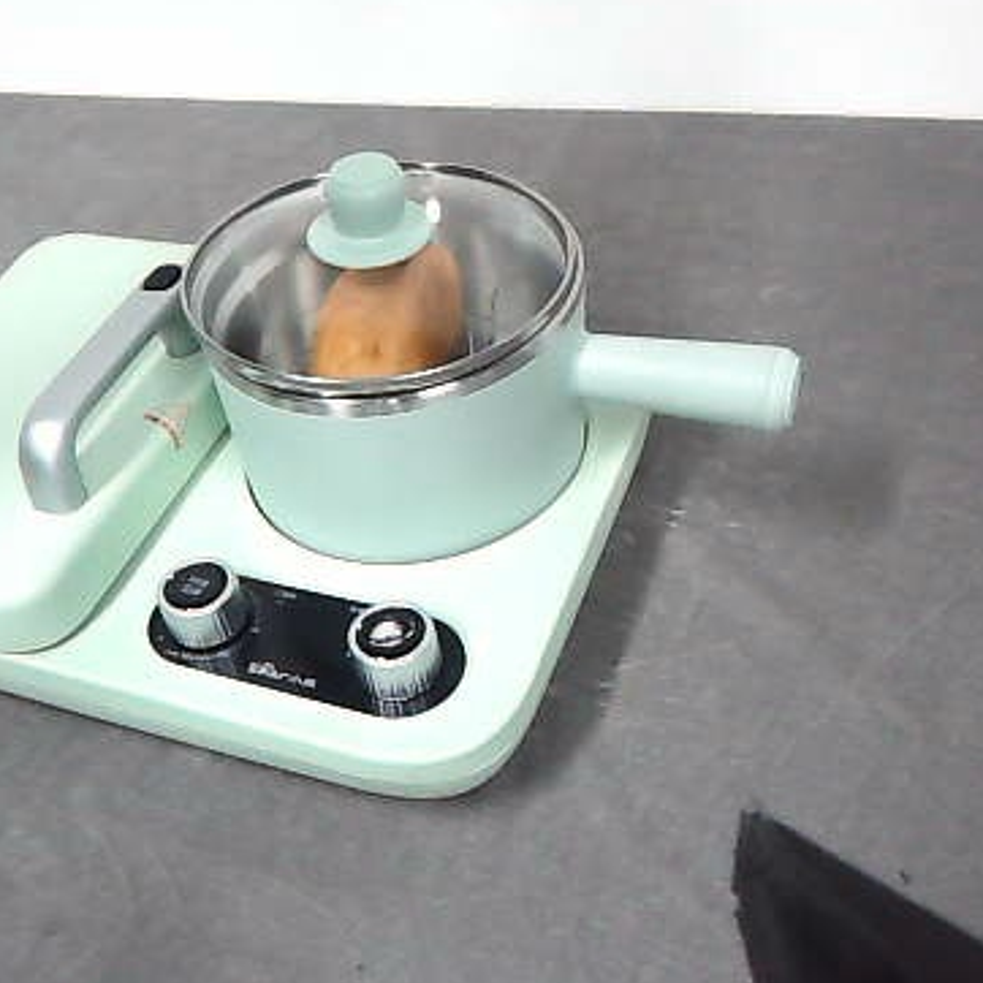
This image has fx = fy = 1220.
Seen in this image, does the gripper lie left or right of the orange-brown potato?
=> left
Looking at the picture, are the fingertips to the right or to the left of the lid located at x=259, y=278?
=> right
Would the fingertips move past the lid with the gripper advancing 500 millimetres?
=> yes
